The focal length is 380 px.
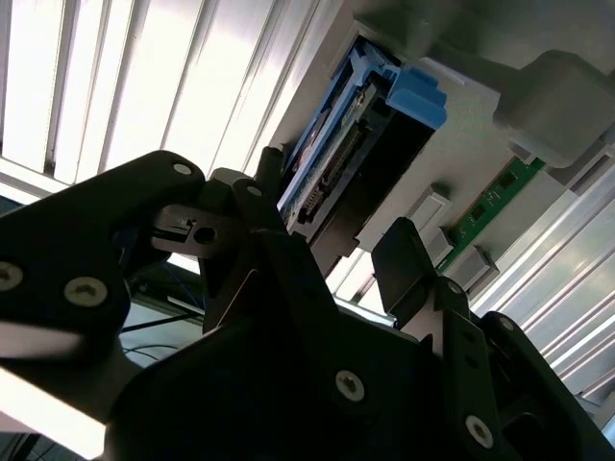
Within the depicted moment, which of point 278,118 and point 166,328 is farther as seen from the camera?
point 166,328

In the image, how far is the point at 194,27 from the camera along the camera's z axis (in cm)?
24.0

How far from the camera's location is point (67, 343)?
5.8 centimetres

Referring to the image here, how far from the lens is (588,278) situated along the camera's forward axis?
323 mm

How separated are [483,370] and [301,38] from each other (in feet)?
0.732

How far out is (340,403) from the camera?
0.060 metres

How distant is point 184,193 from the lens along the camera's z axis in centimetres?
9.9

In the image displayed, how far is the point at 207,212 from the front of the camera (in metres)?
0.099

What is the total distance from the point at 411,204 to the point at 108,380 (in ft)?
0.840

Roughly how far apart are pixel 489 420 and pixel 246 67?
0.242m

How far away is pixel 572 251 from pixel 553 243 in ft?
0.061

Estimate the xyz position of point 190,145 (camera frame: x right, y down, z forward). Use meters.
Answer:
(-0.086, -0.062, 0.282)

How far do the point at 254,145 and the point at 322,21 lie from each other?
0.310 feet

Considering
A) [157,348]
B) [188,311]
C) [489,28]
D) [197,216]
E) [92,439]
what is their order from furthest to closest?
[157,348], [188,311], [489,28], [197,216], [92,439]

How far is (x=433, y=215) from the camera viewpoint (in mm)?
283

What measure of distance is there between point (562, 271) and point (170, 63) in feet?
1.145

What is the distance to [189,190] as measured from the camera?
0.100 meters

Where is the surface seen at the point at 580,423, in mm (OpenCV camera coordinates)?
(64, 46, 88)

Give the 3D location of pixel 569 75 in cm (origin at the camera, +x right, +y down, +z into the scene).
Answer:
(7.8, -4.6, 11.2)

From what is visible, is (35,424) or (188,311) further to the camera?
(188,311)

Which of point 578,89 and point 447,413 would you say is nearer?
point 447,413

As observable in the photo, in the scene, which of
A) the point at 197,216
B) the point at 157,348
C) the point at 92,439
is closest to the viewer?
the point at 92,439

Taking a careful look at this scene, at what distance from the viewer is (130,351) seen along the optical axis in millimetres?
1446
